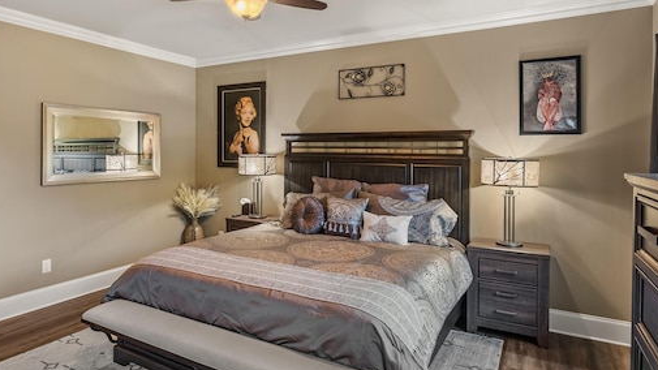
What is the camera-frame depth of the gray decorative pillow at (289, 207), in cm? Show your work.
Opposite edges: (306, 192), (282, 228)
Physical size across the line of sight ≈ 42.6 cm
Size in the image = sqrt((306 - 282)^2 + (228 - 192)^2) = 43 px
Focal length ≈ 420 px
Distance = focal length * physical size / size in the image = 420 * 42.6 / 43 = 416.1 cm
